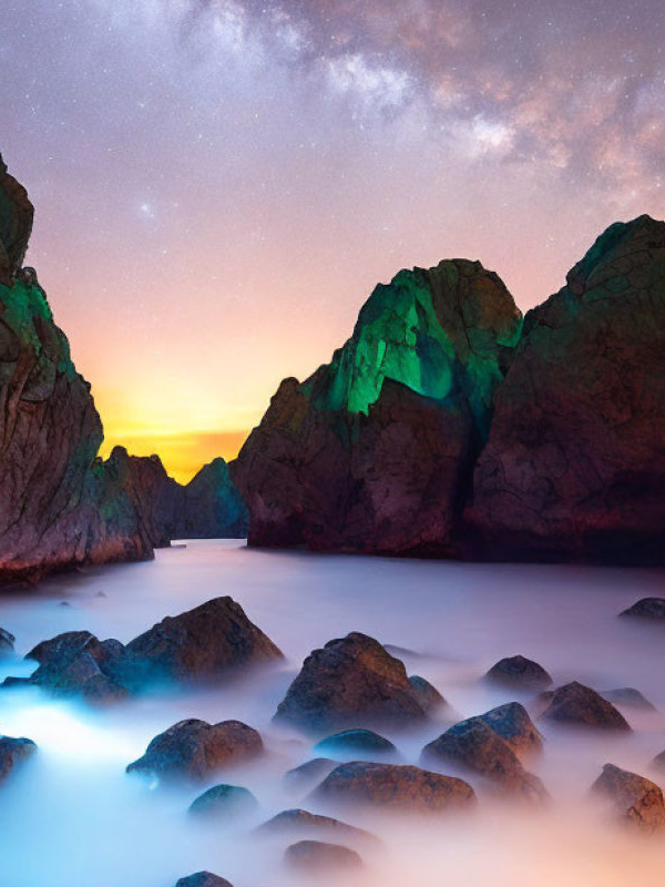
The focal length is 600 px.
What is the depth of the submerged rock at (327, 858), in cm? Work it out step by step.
Edges: (283, 857), (361, 857)
Actual size ≈ 26.4 cm
Size in the image = 361 - 283 = 78 px
Distance from the camera = focal length × actual size / size in the image = 600 × 26.4 / 78 = 203.1 cm
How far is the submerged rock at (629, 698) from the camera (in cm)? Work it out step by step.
Edges: (603, 695), (655, 707)
Actual size ≈ 33.6 cm
Size in the image = √((655 - 603)² + (707 - 695)²) = 53 px
Distance from the camera = focal length × actual size / size in the image = 600 × 33.6 / 53 = 380.4 cm
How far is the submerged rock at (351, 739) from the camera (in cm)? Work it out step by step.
Edges: (317, 743), (396, 749)
Actual size ≈ 38.0 cm
Size in the image = √((396 - 317)² + (749 - 743)²) = 79 px
Distance from the camera = focal length × actual size / size in the image = 600 × 38.0 / 79 = 288.6 cm
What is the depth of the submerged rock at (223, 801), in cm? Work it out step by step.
Edges: (188, 808), (257, 802)
Actual size ≈ 27.2 cm
Size in the image = √((257 - 188)² + (808 - 802)²) = 69 px
Distance from the camera = focal length × actual size / size in the image = 600 × 27.2 / 69 = 236.5 cm
